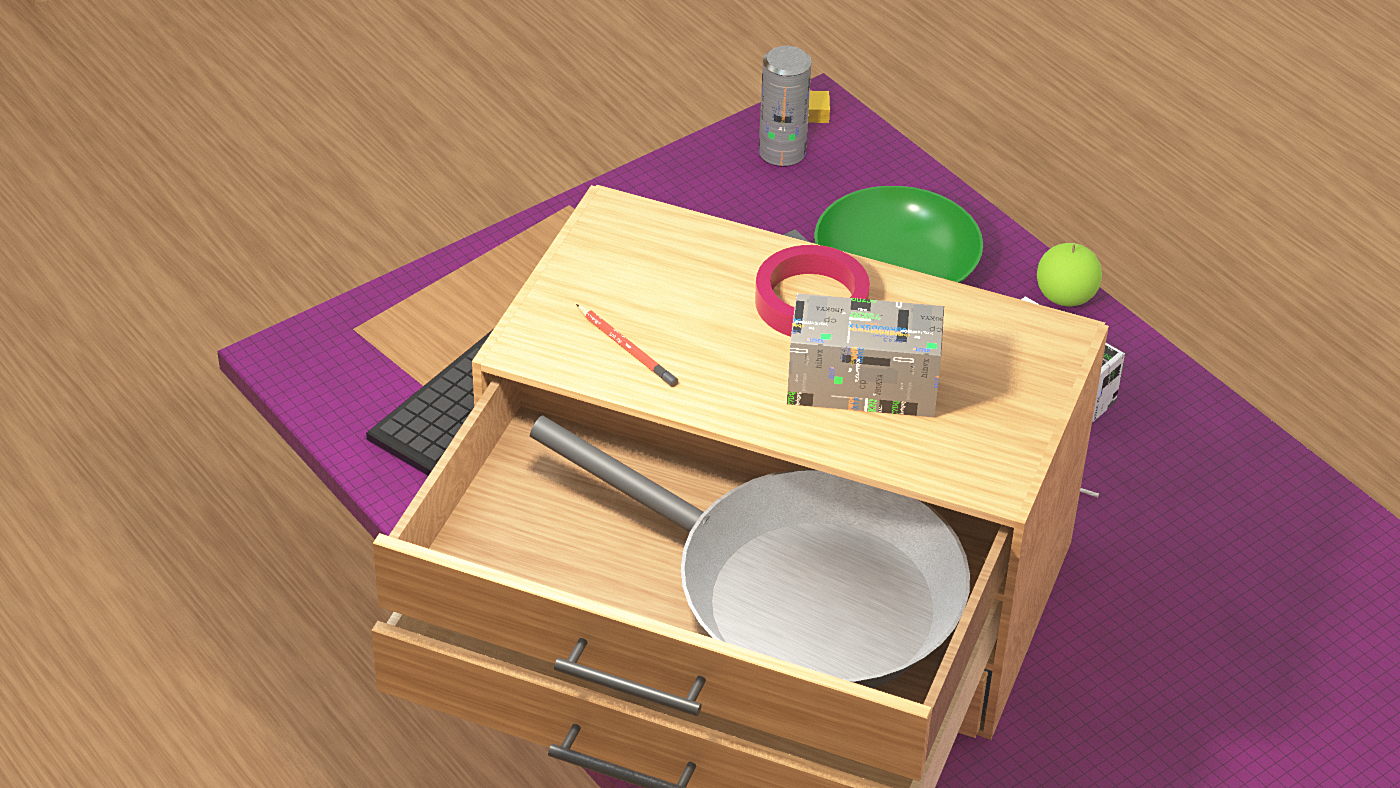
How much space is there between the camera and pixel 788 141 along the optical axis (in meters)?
2.913

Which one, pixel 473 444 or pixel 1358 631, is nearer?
pixel 473 444

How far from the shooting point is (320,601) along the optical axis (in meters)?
3.303

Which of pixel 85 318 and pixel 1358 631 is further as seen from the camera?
pixel 85 318

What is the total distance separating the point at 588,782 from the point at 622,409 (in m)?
0.960

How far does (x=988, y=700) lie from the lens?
2327 millimetres

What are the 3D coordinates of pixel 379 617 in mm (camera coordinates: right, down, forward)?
(-400, 279, 3286)

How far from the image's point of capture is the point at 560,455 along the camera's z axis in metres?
2.336

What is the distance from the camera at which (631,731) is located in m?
2.158

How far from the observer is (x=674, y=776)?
217.6 centimetres

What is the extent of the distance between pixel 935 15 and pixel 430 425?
185.4 cm

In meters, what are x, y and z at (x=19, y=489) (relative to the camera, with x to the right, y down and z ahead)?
(-0.888, 0.125, 3.432)

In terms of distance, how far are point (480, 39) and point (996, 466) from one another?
6.983 ft

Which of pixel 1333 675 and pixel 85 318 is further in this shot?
pixel 85 318

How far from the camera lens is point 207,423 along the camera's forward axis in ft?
11.571

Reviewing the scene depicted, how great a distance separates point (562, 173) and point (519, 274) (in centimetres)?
113.9

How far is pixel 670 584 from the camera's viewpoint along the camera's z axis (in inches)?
87.72
